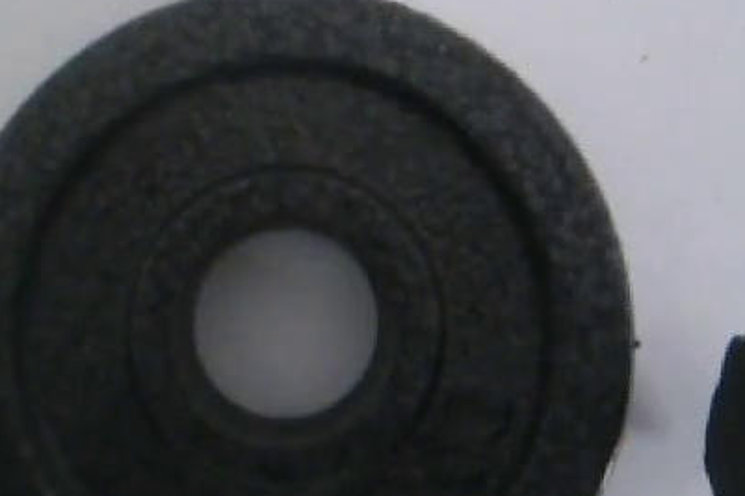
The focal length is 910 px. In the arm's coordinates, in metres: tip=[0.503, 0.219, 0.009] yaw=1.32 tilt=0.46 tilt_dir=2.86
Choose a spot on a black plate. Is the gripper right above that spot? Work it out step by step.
Black plate: at (285, 320)
Going straight down, the gripper lands at: (330, 400)
Error right in the picture ≈ -0.006 m
Error up in the picture ≈ 0.010 m
Picture right, in the arm's axes = (cos(yaw), sin(yaw)) = (cos(1.32), sin(1.32)) = (0.248, 0.969)
Picture up, in the arm's axes = (-sin(yaw), cos(yaw)) = (-0.969, 0.248)
Move = error right × picture right + error up × picture up = -0.006 × (0.248, 0.969) + 0.010 × (-0.969, 0.248) = (-0.011, -0.003) m
New position = tip + move = (0.503, 0.219) + (-0.011, -0.003) = (0.492, 0.216) m
Distance to move = √((-0.011)² + (-0.003)²) = 0.011 m
Lined up (within 0.02 m)? 0.011 < 0.02, so yes
